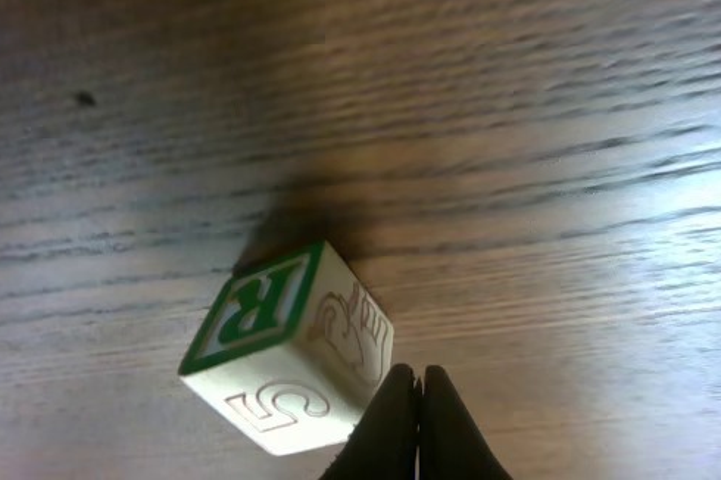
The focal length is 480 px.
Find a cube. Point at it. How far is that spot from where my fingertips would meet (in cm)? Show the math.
Where the fingertips would meet: pixel (414, 388), depth ≈ 9.5 cm
Cube: pixel (287, 360), depth ≈ 8.7 cm
Ahead = object depth - fingertip depth = 8.7 - 9.5 = -0.8 cm
Right of the fingertips ≈ -2.3 cm
Down from the fingertips ≈ -0.8 cm
Total distance = √(ahead² + right² + down²) = √((-0.8)² + (-2.3)² + (-0.8)²) = 2.6 cm
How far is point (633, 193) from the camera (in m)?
0.098
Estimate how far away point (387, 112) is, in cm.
9.1
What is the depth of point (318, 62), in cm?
8.6
